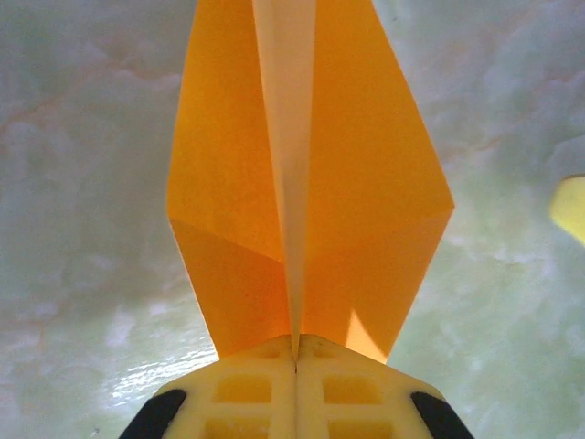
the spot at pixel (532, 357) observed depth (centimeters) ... 17.8
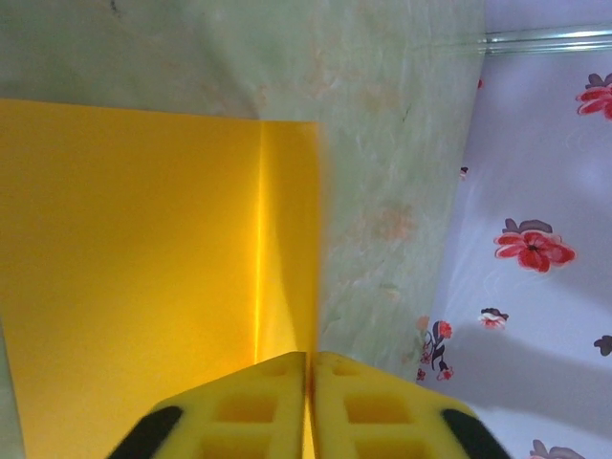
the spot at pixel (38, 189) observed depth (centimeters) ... 8.8
